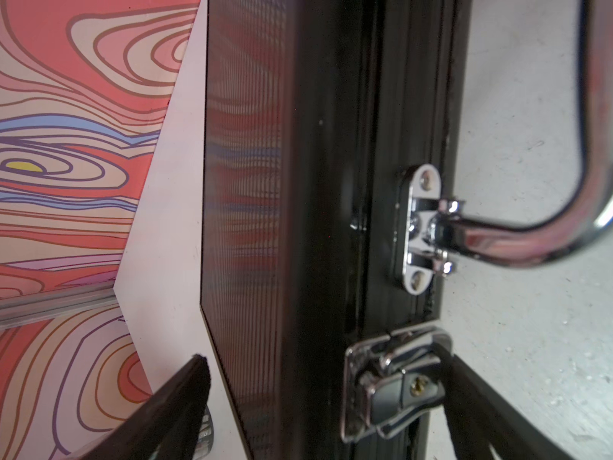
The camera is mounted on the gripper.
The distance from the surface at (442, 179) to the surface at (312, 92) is 0.05 metres.
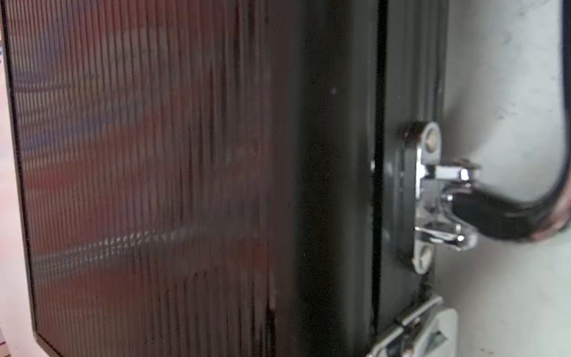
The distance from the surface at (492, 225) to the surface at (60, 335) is 0.19 metres.
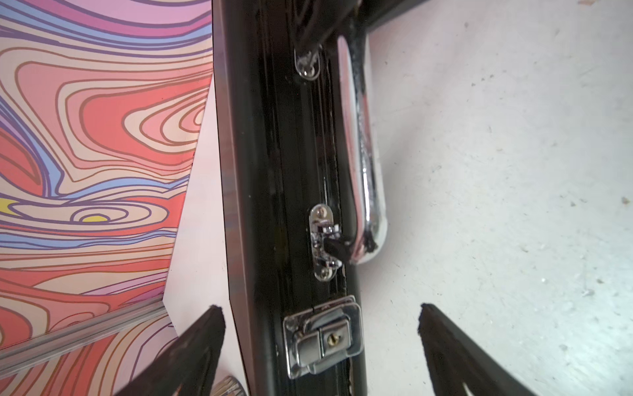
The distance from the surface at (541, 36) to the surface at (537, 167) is 0.08 metres.
